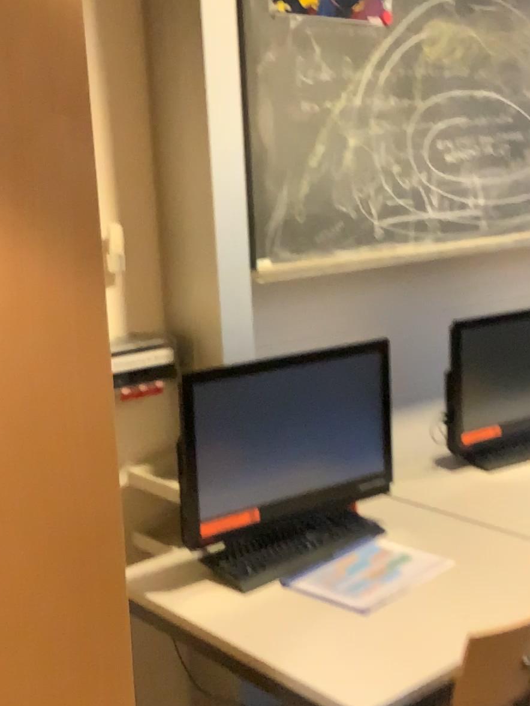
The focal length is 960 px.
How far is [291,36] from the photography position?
240cm

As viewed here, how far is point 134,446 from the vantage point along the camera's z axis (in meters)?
2.56

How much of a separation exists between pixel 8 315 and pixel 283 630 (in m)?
0.98

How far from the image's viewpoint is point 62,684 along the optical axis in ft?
4.12

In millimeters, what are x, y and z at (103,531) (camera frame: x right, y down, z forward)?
(-212, 233, 1282)

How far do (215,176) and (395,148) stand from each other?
63 centimetres

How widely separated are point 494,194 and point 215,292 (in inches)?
43.3

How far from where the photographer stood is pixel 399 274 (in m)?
3.10

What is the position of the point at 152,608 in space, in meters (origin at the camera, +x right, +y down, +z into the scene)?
(-0.23, 0.52, 2.03)

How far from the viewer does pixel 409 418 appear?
3.17 meters

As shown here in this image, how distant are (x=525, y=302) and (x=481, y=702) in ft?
6.39

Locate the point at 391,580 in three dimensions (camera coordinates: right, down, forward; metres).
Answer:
(0.26, 0.47, 2.01)

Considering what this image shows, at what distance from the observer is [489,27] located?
288 cm

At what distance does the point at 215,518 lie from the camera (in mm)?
2146

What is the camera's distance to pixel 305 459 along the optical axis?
2271mm

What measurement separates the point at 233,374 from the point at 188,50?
787 mm

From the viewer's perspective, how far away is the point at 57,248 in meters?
1.17
